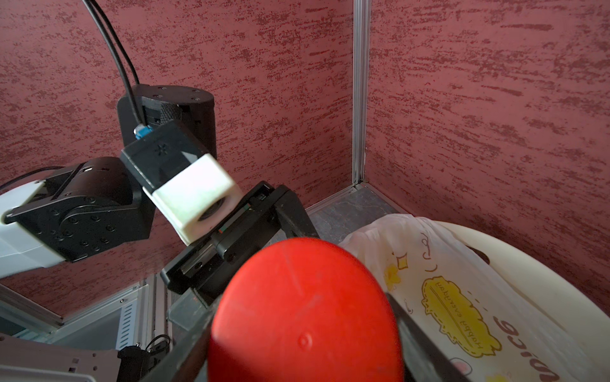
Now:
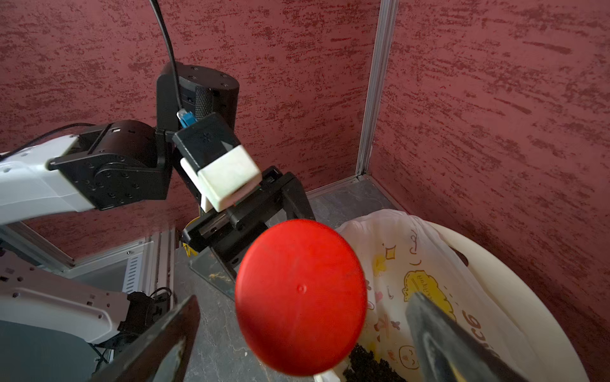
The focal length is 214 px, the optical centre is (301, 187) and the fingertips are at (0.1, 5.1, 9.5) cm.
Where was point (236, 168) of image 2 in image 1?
[202, 183]
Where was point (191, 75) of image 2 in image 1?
[156, 94]
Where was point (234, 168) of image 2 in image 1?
[200, 183]
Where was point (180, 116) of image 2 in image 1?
[138, 133]
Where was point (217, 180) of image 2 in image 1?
[177, 201]
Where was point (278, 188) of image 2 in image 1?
[270, 205]
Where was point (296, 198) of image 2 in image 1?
[292, 214]
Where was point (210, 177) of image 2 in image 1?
[169, 198]
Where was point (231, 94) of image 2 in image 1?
[204, 107]
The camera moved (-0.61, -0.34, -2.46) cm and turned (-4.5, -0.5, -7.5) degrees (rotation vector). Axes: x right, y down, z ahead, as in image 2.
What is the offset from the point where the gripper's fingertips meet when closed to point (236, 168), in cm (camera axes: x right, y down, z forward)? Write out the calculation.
In image 1: (202, 183)
Lens distortion: small
Without the rotation = (202, 183) rotated by (4.5, 0.5, 7.5) degrees = (206, 153)
Parallax in x = 206 - 236 = -30 px
Pixels from centre = 206 - 301 = -95 px
Depth = (focal length * move right - pixels from centre * move ahead) / parallax = (214 * (-0.61) - (-95) * (-2.46)) / (-30) = (-130.54 - 233.7) / (-30) = -364.24 / (-30) = 12.1 cm
Right of the camera = (x - centre x) * depth / focal length = (236 - 301) * 12.1 / 214 = -3.7 cm
Down from the camera = (y - centre y) * depth / focal length = (168 - 187) * 12.1 / 214 = -1.1 cm
Offset = (right, down, depth) - fingertips = (-3.7, -1.1, 12.1) - (0.1, 5.1, 9.5) = (-3.8, -6.2, 2.6) cm
Would closing now pinch that exact spot? no
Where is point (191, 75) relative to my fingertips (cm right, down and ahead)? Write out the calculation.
In image 1: (156, 94)
Lens distortion: small
Without the rotation = (156, 94) rotated by (4.5, 0.5, 7.5) degrees = (168, 55)
Parallax in x = 168 - 191 = -23 px
Pixels from centre = 168 - 301 = -133 px
Depth = (focal length * move right - pixels from centre * move ahead) / parallax = (214 * (-0.61) - (-133) * (-2.46)) / (-23) = (-130.54 - 327.18) / (-23) = -457.72 / (-23) = 19.9 cm
Right of the camera: about -10.3 cm
Down from the camera: about -9.7 cm
Offset = (right, down, depth) - fingertips = (-10.3, -9.7, 19.9) - (0.1, 5.1, 9.5) = (-10.4, -14.8, 10.4) cm
Would closing now pinch that exact spot? no
